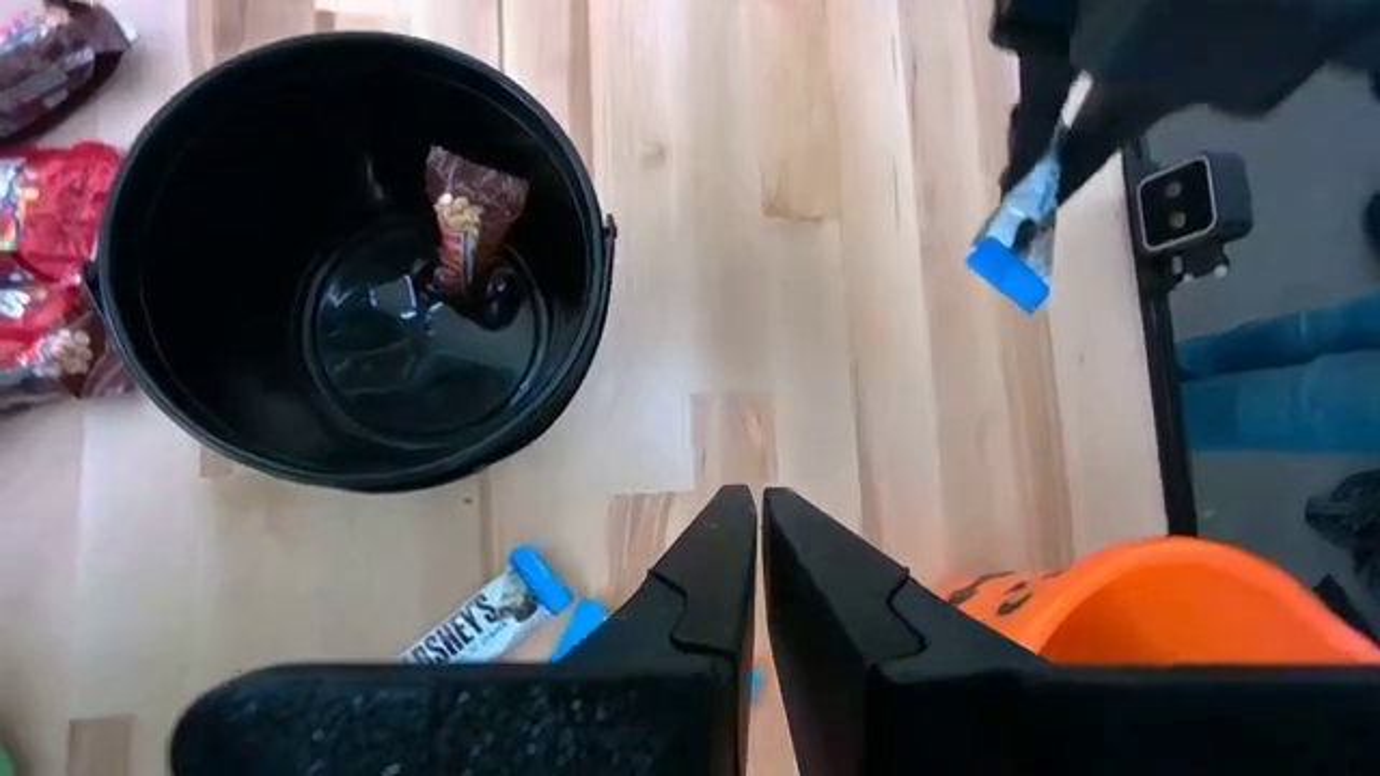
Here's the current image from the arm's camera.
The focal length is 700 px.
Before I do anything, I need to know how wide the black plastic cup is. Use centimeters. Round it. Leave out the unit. 15
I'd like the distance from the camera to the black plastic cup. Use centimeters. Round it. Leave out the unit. 32
